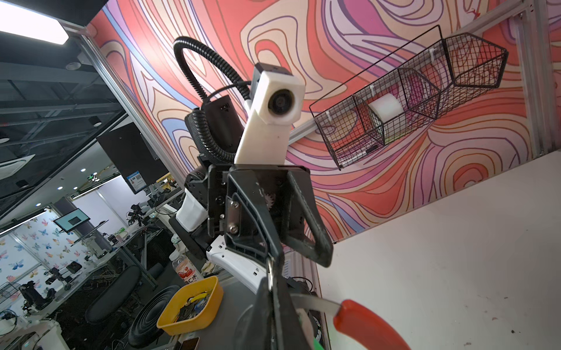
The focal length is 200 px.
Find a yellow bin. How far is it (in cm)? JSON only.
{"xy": [185, 326], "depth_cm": 65.7}
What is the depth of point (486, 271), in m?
0.398
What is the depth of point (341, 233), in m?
0.739
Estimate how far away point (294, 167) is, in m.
0.202
